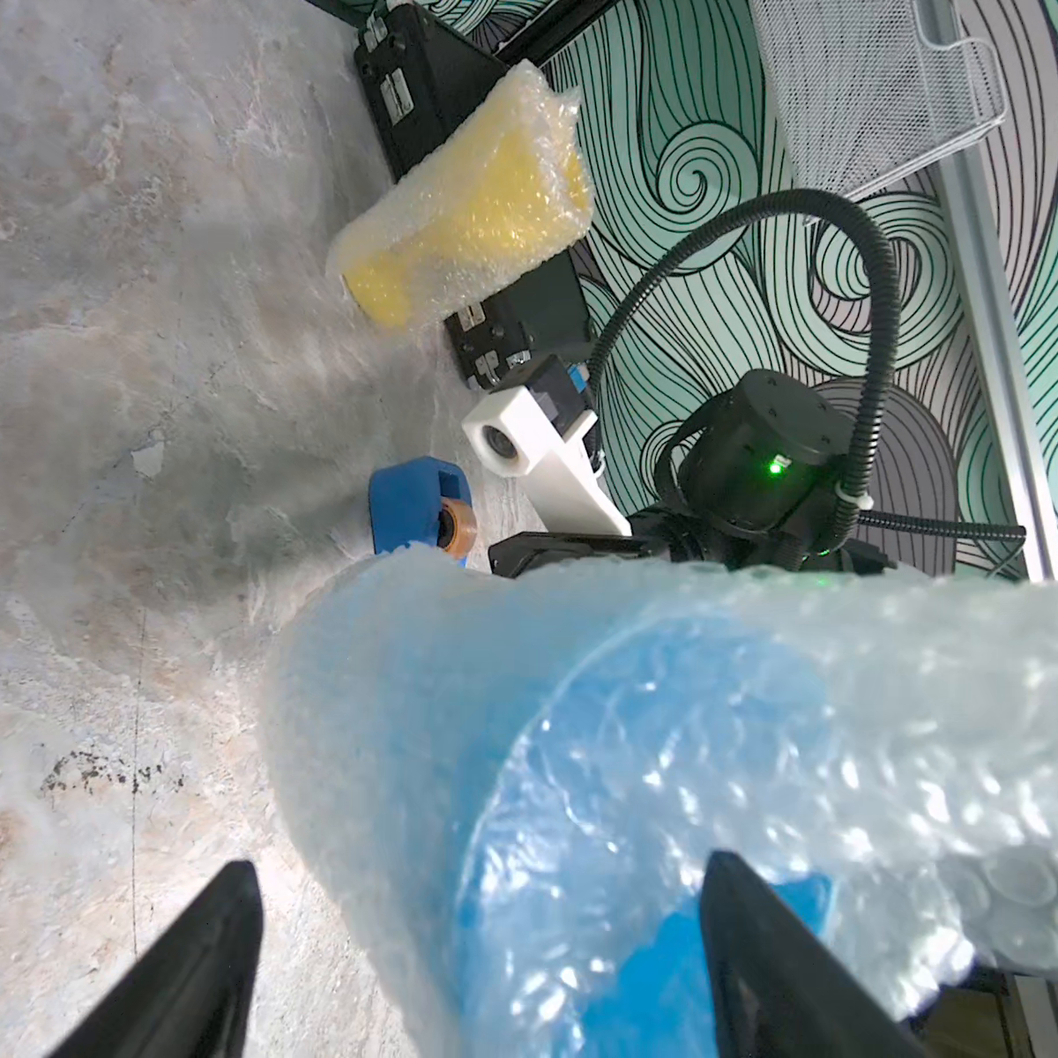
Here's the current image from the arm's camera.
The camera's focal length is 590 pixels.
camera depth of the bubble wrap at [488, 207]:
36.7 centimeters
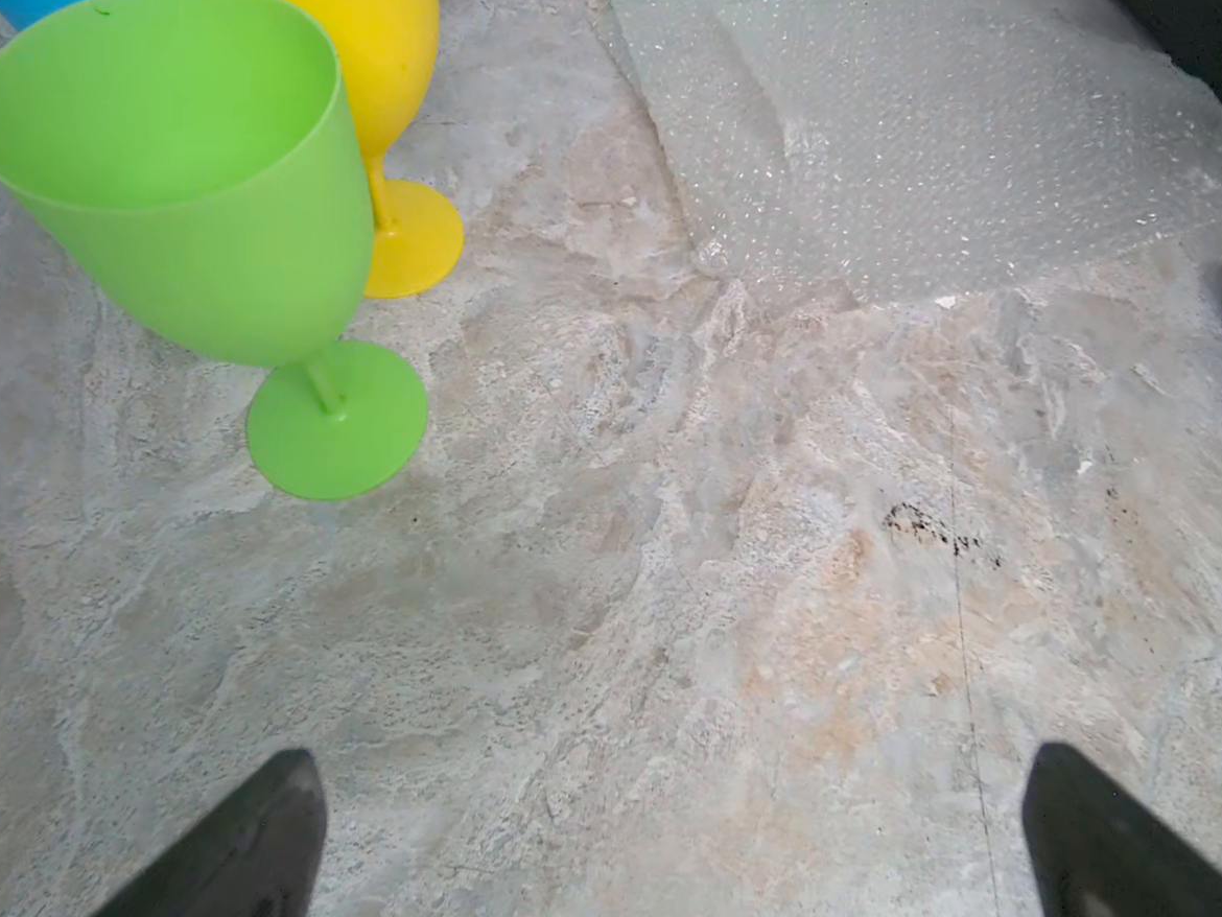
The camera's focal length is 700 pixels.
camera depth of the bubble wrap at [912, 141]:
45.9 centimeters
